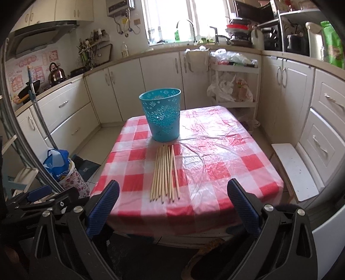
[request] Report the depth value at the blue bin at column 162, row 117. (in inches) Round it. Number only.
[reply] 16
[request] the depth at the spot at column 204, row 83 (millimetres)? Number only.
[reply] 1077
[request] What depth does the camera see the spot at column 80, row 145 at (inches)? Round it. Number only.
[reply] 49
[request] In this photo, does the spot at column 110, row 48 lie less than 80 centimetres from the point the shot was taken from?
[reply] no
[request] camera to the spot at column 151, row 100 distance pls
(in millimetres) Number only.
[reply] 358
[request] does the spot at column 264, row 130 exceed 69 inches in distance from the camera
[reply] no
